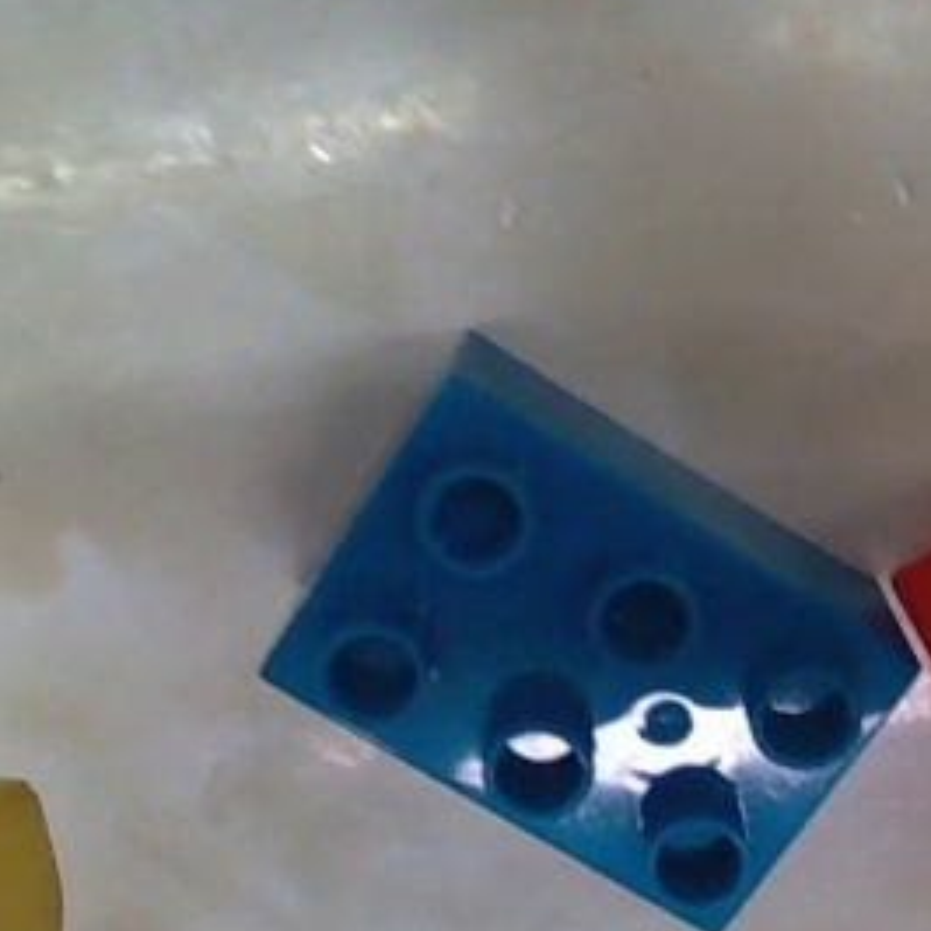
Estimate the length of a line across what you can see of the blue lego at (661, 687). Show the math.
Actual size ~ 4.7 cm
Edges: (364, 502), (830, 793)
Apparent size = sqrt((830 - 364)**2 + (793 - 502)**2) = 549 px
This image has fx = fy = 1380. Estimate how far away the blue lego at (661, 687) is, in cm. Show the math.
Distance = focal length * actual size / apparent size = 1380 * 4.7 / 549 = 11.8 cm
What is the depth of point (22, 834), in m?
0.09
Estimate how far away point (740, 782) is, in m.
0.12
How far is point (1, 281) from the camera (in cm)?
12.8
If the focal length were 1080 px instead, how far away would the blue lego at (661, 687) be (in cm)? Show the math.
Distance = focal length * actual size / apparent size = 1080 * 4.7 / 549 = 9.2 cm
